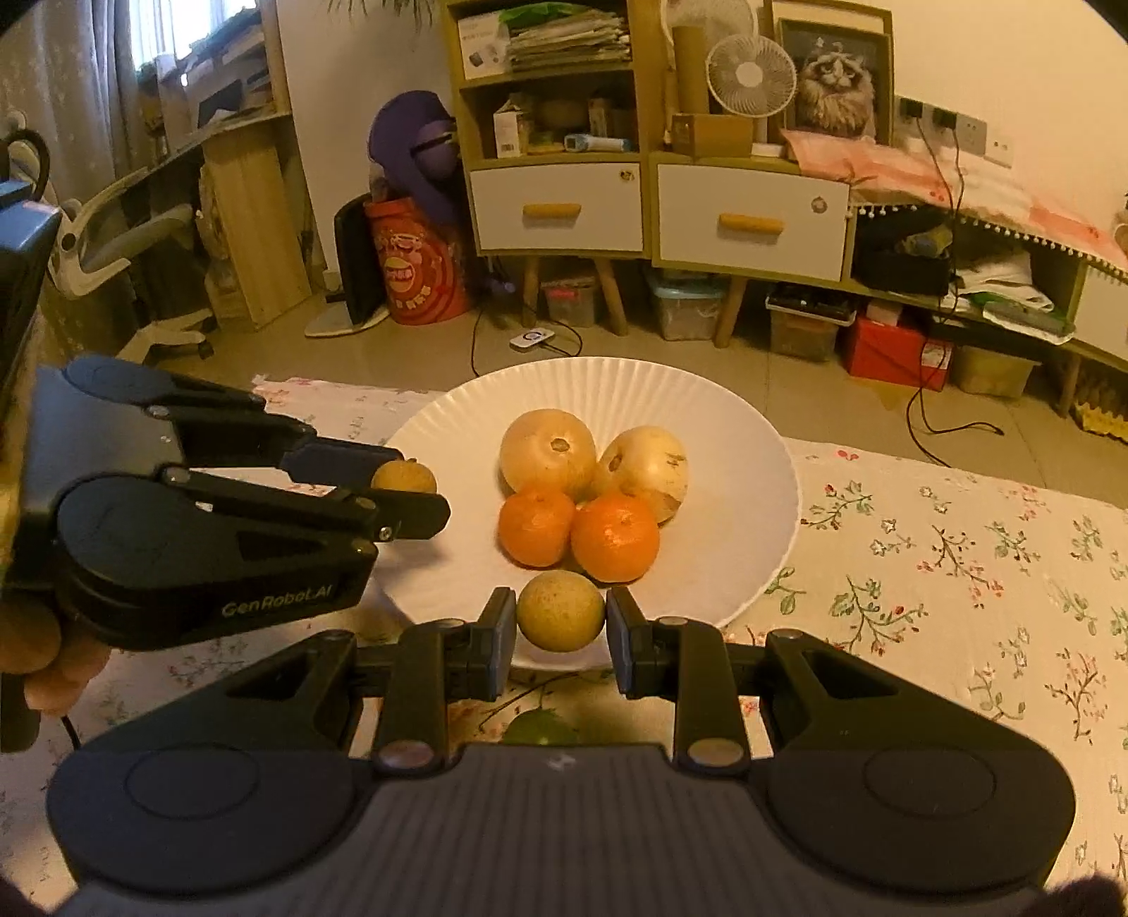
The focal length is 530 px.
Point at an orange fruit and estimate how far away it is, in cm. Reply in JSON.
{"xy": [617, 536], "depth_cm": 21.5}
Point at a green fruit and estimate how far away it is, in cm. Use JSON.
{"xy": [538, 727], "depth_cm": 17.4}
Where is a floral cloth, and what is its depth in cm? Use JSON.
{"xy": [985, 590], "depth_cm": 20.1}
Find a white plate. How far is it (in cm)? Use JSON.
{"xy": [730, 536], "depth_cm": 22.6}
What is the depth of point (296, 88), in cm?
115.3
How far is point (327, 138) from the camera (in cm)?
126.3
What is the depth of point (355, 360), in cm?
119.7
